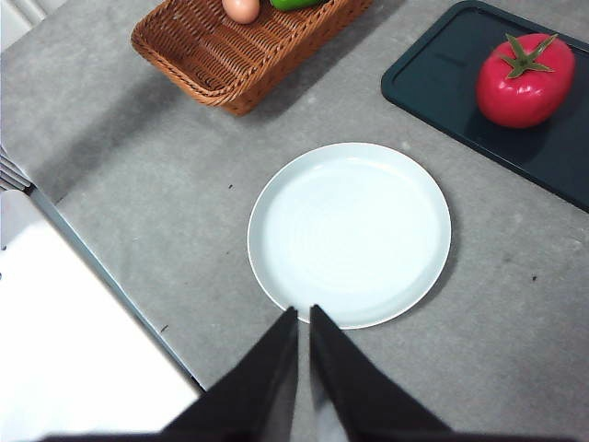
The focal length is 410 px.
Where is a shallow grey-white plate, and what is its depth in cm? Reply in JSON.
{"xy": [277, 277], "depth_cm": 38.4}
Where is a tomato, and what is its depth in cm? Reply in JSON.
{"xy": [524, 80], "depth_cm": 35.1}
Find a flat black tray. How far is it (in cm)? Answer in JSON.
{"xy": [442, 83], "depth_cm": 44.1}
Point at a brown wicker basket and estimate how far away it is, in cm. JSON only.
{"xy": [222, 64], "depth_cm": 52.2}
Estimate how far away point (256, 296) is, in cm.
38.8
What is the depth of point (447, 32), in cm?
46.9
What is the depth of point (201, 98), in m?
0.431
